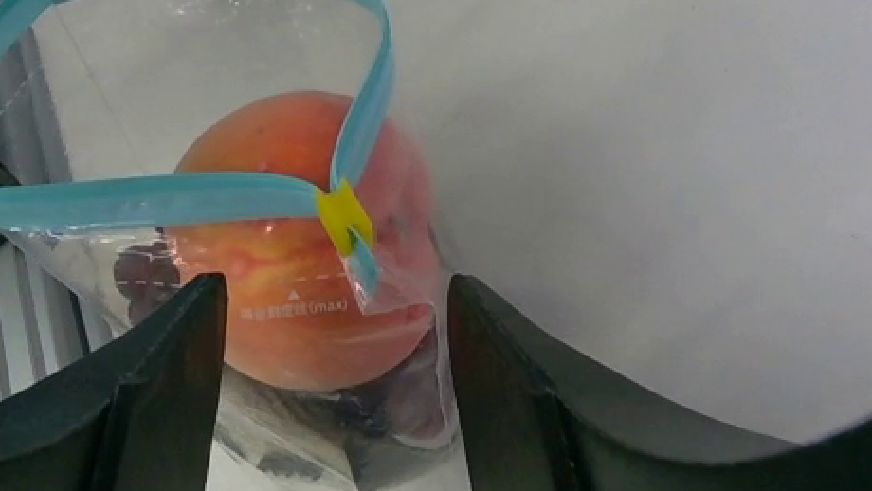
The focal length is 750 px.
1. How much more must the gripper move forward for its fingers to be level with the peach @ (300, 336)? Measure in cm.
About 0.9cm along the axis.
